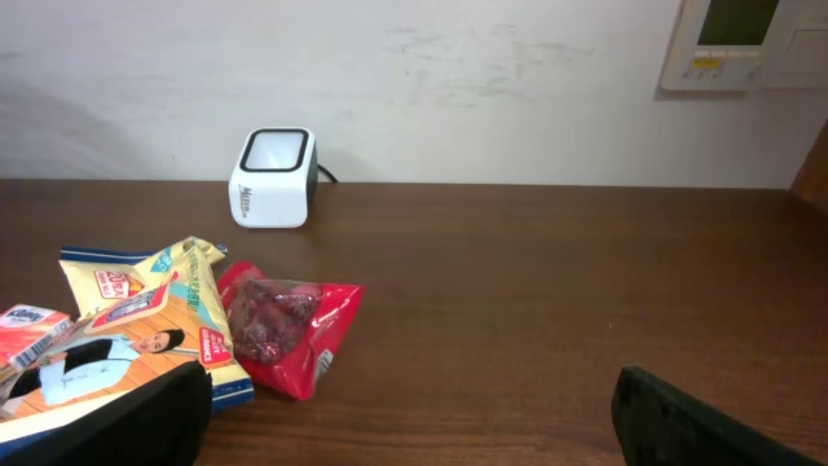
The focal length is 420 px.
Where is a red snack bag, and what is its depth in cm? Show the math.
Pixel: (289, 316)
Endpoints: (270, 386), (291, 281)
Apparent size = √((291 − 270)² + (386 − 281)²) = 107 px
Physical size ≈ 7.8 cm
Depth = focal length × physical size / apparent size = 420 × 7.8 / 107 = 30.6 cm
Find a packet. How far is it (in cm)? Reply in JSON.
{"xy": [148, 332], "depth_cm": 25.6}
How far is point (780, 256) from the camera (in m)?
0.459
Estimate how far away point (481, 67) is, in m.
0.543
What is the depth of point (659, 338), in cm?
34.7
